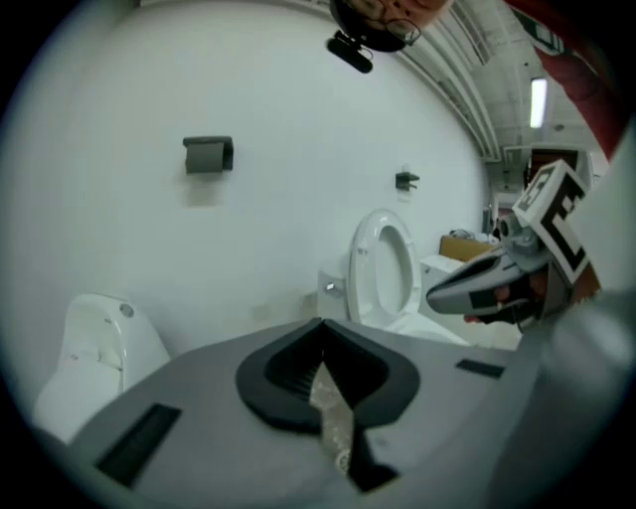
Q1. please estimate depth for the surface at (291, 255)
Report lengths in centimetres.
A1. Somewhere near 69 centimetres.

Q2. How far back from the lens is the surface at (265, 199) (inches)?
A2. Roughly 23 inches.

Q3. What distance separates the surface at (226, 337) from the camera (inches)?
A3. It's 25 inches away.

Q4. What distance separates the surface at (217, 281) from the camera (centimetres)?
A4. The depth is 56 centimetres.

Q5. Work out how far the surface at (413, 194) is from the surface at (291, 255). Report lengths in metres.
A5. Straight line: 1.04 metres.

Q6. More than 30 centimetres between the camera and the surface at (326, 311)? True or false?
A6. true

